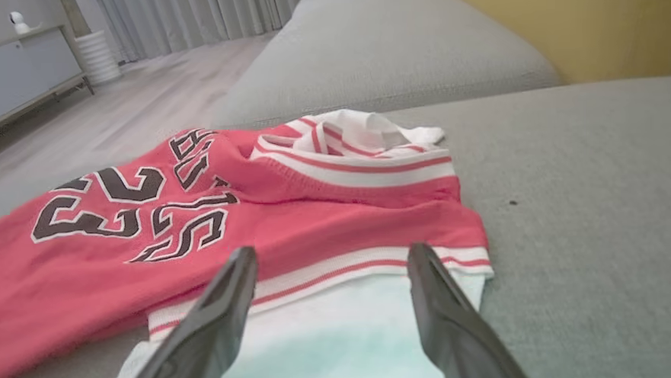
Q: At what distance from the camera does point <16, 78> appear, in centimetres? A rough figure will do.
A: 214 centimetres
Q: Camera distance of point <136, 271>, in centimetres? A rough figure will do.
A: 21 centimetres
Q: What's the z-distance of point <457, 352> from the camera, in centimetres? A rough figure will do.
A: 7 centimetres
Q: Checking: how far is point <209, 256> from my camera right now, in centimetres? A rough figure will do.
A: 20 centimetres
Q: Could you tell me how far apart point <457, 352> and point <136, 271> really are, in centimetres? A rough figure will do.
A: 19 centimetres
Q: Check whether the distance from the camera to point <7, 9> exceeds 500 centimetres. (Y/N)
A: N
